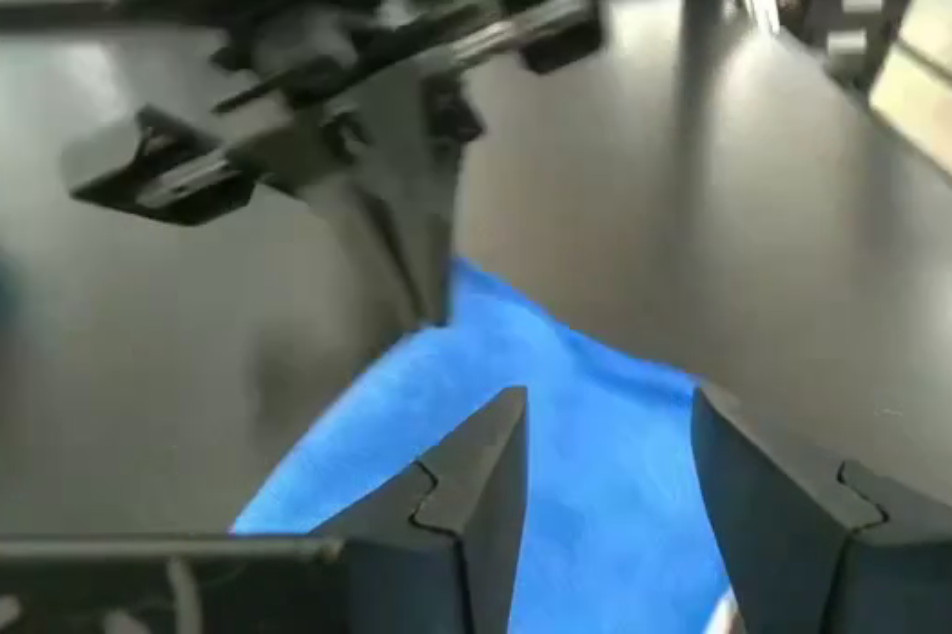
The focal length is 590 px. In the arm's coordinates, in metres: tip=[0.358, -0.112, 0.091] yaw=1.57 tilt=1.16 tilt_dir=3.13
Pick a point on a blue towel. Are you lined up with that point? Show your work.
Blue towel: pixel (621, 569)
Where the gripper would land, going straight down: (586, 601)
Error right in the image ≈ 0.011 m
Error up in the image ≈ 0.010 m
Image right, in the arm's axes = (cos(yaw), sin(yaw)) = (cos(1.57), sin(1.57)) = (0.001, 1.000)
Image up, in the arm's axes = (-sin(yaw), cos(yaw)) = (-1.000, 0.001)
Move = error right · image right + error up · image up = 0.011 · (0.001, 1.000) + 0.010 · (-1.000, 0.001) = (-0.010, 0.011) m
Goal = tip + move = (0.358, -0.112) + (-0.010, 0.011) = (0.348, -0.101) m
Length of the move = √((-0.010)² + 0.011²) = 0.015 m
Lined up (within 0.02 m)? 0.015 < 0.02, so yes
